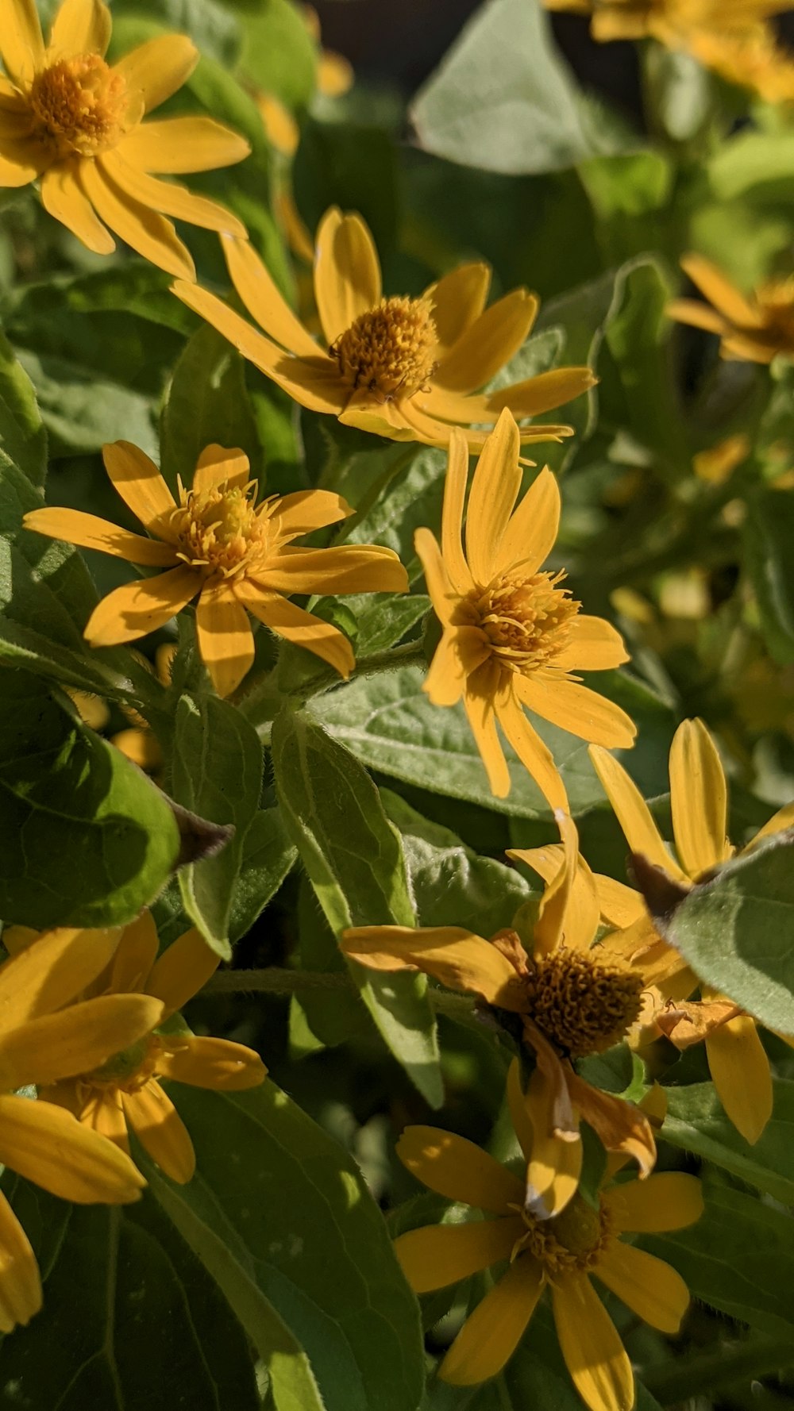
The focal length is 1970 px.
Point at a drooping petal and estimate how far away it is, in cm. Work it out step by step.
Location: (438, 959)
Edge pixels: (344, 932), (520, 985)
Span in pixels = √((520 − 344)² + (985 − 932)²) = 184 px
Actual span ≈ 1.2 cm
Distance = focal length × actual span ÷ span in pixels = 1970 × 1.2 ÷ 184 = 12.8 cm
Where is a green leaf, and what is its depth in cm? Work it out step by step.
Location: (355, 877)
Edge pixels: (290, 710), (440, 1105)
Span in pixels = √((440 − 290)² + (1105 − 710)²) = 423 px
Actual span ≈ 3.0 cm
Distance = focal length × actual span ÷ span in pixels = 1970 × 3.0 ÷ 423 = 14.0 cm
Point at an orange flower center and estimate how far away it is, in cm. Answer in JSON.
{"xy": [523, 618], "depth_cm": 14.5}
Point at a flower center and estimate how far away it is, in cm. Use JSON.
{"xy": [582, 999], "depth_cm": 13.4}
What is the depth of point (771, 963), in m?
0.136
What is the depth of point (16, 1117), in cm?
12.8
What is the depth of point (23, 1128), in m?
0.128
